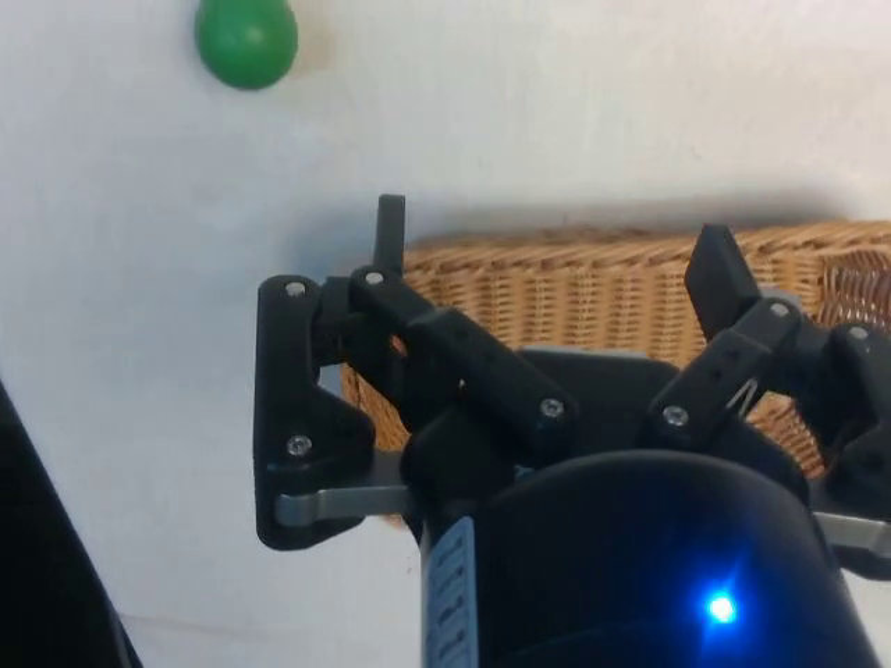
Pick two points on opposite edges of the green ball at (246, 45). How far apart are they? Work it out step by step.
Physical span ≈ 4.1 cm
Opposite edges: (196, 45), (298, 45)
Span in pixels = 298 − 196 = 102 px
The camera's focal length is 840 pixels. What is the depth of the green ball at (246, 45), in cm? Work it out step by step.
Distance from the camera = focal length × physical span ÷ span in pixels = 840 × 4.1 ÷ 102 = 33.8 cm
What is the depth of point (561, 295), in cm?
46.9
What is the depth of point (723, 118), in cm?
41.8
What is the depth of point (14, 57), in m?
0.38
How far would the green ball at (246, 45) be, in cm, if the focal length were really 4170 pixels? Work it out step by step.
Distance from the camera = focal length × physical span ÷ span in pixels = 4170 × 4.1 ÷ 102 = 167.6 cm
